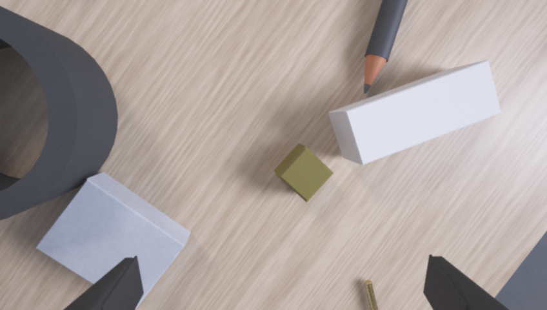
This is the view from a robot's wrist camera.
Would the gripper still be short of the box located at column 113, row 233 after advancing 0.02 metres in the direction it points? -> Yes
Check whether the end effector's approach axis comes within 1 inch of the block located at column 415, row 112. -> No
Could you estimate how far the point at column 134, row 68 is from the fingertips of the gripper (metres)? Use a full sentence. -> The gap from the gripper tips to the point at column 134, row 68 is around 0.144 metres.
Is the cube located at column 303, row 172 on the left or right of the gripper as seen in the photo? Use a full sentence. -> To reach the cube located at column 303, row 172, the hand has to go right.
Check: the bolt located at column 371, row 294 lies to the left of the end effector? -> No
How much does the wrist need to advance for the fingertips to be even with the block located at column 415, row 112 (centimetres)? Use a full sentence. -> The along-axis distance from the fingertips to the block located at column 415, row 112 works out to 7.1 centimetres.
